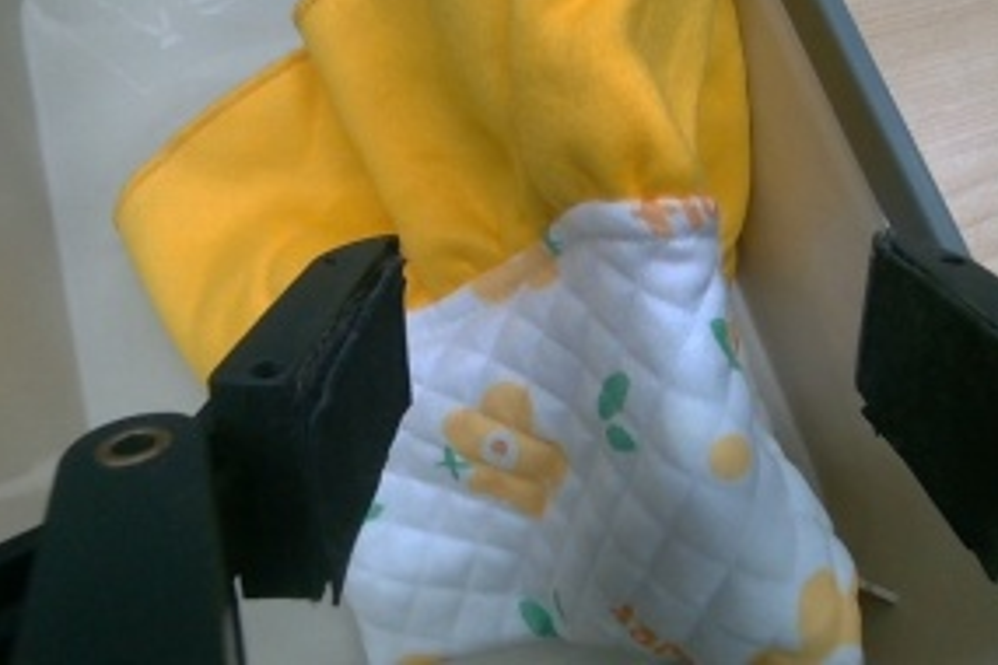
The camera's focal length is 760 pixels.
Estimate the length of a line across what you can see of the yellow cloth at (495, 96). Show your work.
Physical span ≈ 12.2 cm
Opposite edges: (224, 100), (742, 94)
Span in pixels = √((742 - 224)² + (100 - 94)²) = 518 px
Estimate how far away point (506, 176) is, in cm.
15.4
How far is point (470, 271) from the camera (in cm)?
16.3
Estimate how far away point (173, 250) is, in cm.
18.2
